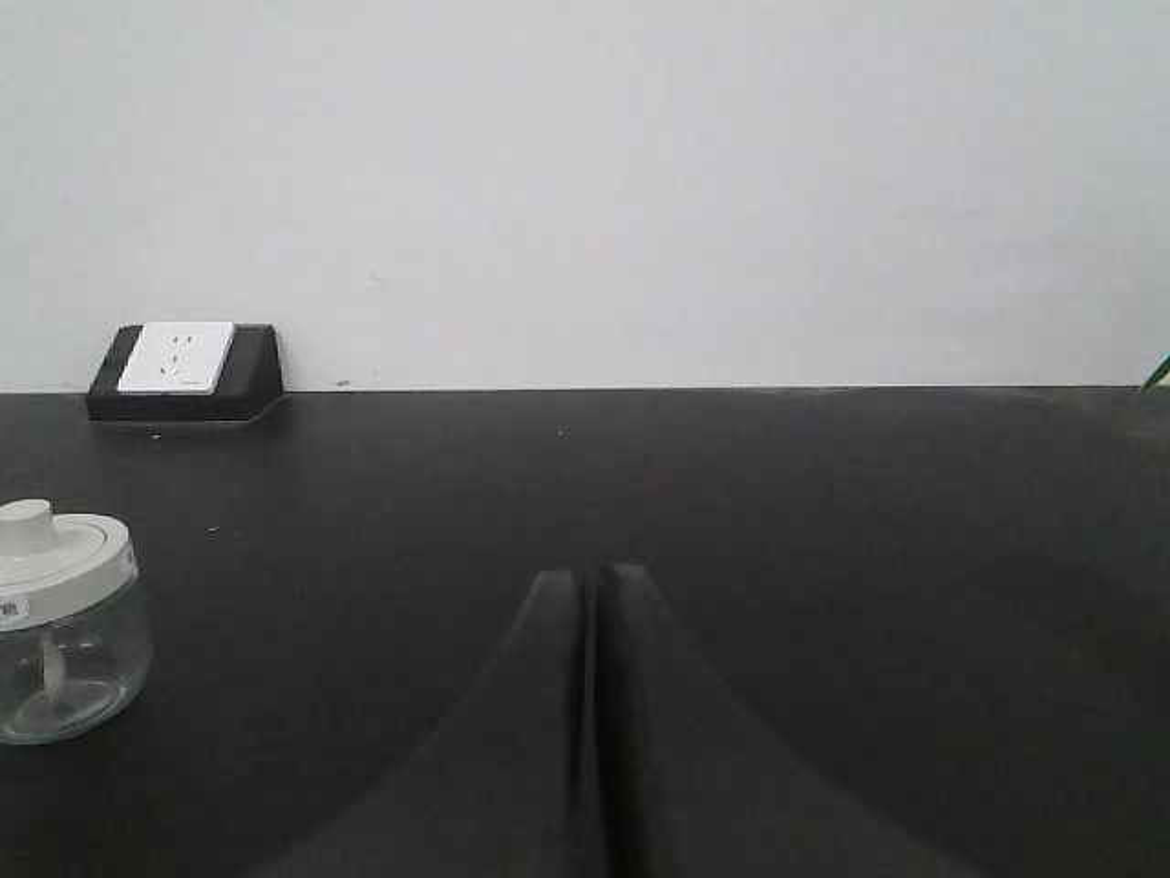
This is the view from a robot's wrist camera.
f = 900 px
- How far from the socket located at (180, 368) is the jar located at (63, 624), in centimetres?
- ~48.8 cm
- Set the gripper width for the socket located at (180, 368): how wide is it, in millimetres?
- It measures about 91 mm.
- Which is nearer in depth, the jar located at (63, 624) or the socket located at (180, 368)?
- Going with the jar.
